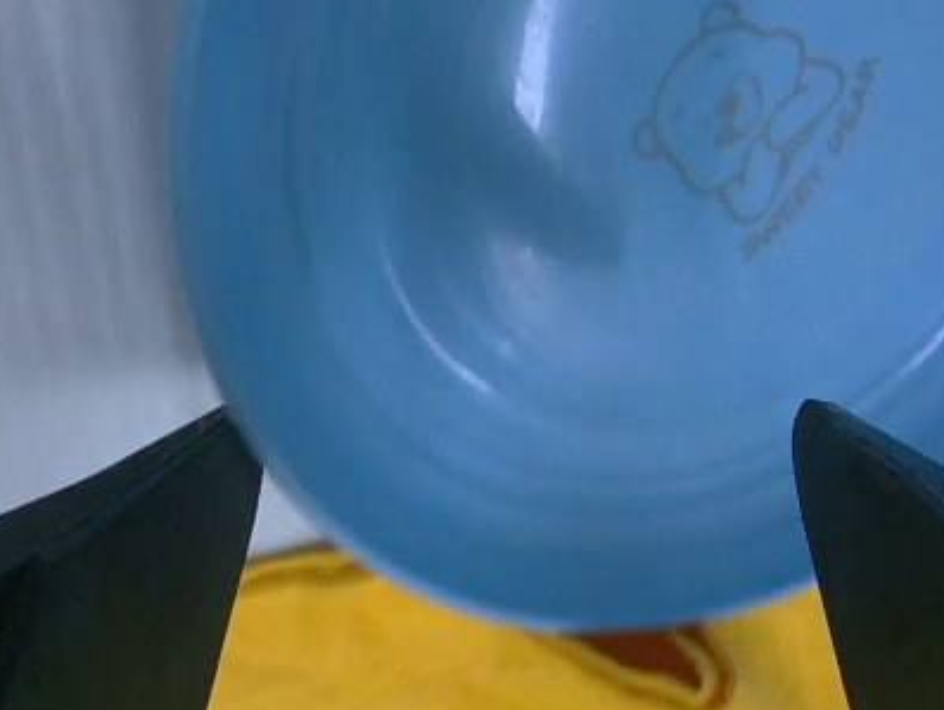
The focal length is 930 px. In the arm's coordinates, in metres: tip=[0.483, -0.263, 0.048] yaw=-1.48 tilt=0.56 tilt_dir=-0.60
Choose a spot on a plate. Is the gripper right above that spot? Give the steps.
Plate: at (696, 138)
Where the gripper would land: (478, 361)
Gap right in the image ≈ 0.041 m
Gap up in the image ≈ 0.036 m
Image right, in the arm's axes = (cos(yaw), sin(yaw)) = (cos(-1.48), sin(-1.48)) = (0.091, -0.996)
Image up, in the arm's axes = (-sin(yaw), cos(yaw)) = (0.996, 0.091)
Move = gap right × image right + gap up × image up = 0.041 × (0.091, -0.996) + 0.036 × (0.996, 0.091) = (0.040, -0.038) m
Target = tip + move = (0.483, -0.263) + (0.040, -0.038) = (0.523, -0.301) m
Length of the move = √(0.040² + (-0.038)²) = 0.055 m
Lined up (within 0.02 m)? 0.055 ≥ 0.02, so no
